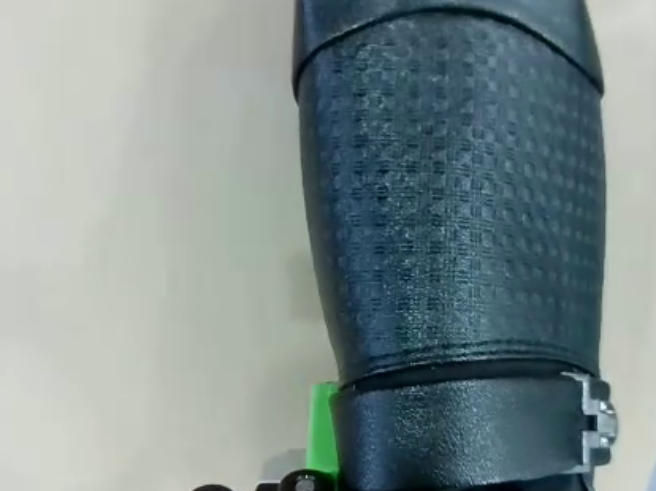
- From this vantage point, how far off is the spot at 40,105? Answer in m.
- Maybe 0.20 m.
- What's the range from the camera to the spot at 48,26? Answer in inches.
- Approximately 7 in.
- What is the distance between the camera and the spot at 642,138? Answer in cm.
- That's 19 cm.
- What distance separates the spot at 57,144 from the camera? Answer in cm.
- 20 cm, roughly.
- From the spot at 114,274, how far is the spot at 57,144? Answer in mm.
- Roughly 57 mm in a straight line.
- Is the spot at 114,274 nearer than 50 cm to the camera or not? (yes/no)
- Yes
